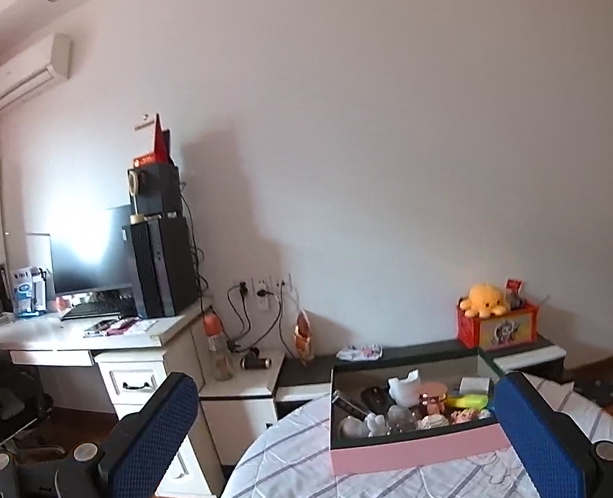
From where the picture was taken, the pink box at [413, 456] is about 15 in away.
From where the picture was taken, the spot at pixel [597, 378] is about 55 in away.
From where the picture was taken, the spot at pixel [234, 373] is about 54 in away.
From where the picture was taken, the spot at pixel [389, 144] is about 59 in away.
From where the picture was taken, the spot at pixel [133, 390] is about 43 in away.
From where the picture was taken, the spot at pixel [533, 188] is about 57 in away.
